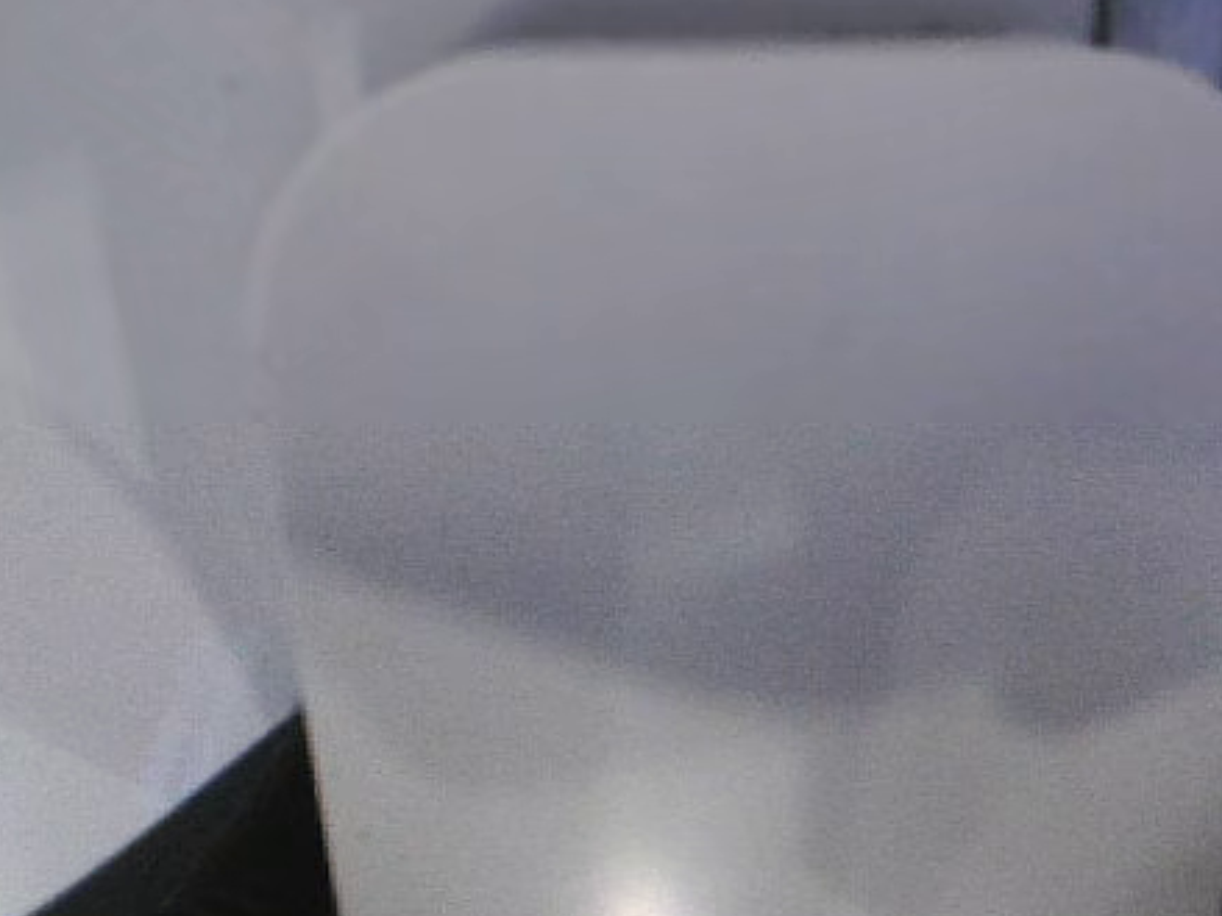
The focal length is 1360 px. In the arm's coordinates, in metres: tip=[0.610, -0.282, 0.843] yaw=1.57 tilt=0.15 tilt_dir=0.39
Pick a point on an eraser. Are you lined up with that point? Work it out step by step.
Eraser: at (780, 588)
Spot straight below the gripper: (731, 792)
Gap right in the picture ≈ 0.001 m
Gap up in the picture ≈ 0.036 m
Picture right, in the arm's axes = (cos(yaw), sin(yaw)) = (cos(1.57), sin(1.57)) = (0.001, 1.000)
Picture up, in the arm's axes = (-sin(yaw), cos(yaw)) = (-1.000, 0.001)
Move = gap right × picture right + gap up × picture up = 0.001 × (0.001, 1.000) + 0.036 × (-1.000, 0.001) = (-0.036, 0.001) m
Goal = tip + move = (0.610, -0.282) + (-0.036, 0.001) = (0.574, -0.281) m
Distance to move = √((-0.036)² + 0.001²) = 0.036 m
Lined up (within 0.02 m)? 0.036 ≥ 0.02, so no
